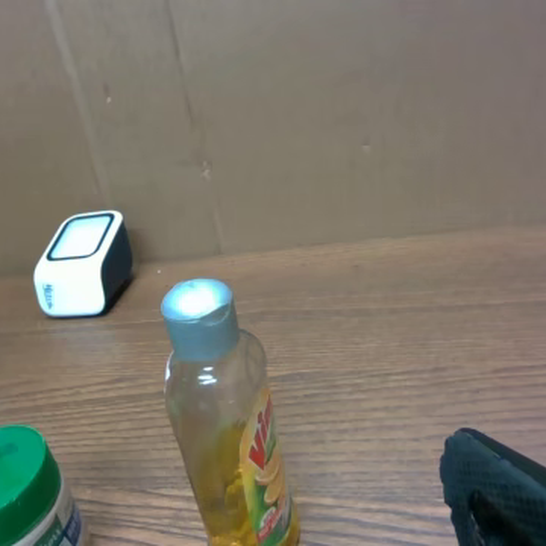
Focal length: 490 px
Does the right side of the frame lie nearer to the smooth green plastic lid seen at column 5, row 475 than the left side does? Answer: No
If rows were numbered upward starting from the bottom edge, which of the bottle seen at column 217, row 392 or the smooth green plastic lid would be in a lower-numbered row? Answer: The smooth green plastic lid
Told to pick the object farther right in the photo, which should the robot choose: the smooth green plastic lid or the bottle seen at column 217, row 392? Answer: The bottle
